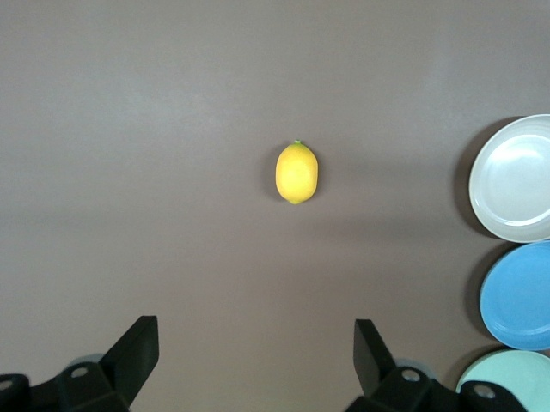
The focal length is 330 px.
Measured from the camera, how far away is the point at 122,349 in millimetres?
119

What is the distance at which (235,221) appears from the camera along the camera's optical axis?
547 mm

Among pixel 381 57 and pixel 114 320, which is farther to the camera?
pixel 114 320

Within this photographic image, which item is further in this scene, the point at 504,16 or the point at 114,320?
the point at 114,320

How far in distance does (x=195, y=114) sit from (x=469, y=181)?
0.43m

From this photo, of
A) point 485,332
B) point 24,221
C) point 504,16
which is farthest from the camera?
point 485,332

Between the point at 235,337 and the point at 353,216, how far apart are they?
11.73 inches

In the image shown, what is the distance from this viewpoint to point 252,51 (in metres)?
0.49

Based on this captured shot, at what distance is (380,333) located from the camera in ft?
1.93

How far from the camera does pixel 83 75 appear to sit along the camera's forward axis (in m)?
0.50

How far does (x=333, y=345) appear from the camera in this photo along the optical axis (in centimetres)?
59.3

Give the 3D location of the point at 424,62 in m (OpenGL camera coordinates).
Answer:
(0.219, 0.221, -0.495)

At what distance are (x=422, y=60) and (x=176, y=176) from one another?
1.366ft

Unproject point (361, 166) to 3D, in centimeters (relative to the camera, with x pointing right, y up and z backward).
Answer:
(13.3, 6.9, -52.8)

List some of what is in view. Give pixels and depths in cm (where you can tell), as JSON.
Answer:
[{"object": "blue plate", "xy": [520, 296], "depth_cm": 56.6}, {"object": "yellow lemon", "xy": [296, 172], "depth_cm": 47.1}, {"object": "beige plate", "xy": [514, 177], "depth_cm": 52.2}, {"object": "mint green plate", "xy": [509, 384]}]

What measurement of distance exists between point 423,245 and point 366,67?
301 millimetres

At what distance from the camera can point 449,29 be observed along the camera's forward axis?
0.48 m

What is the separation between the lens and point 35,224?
0.55m
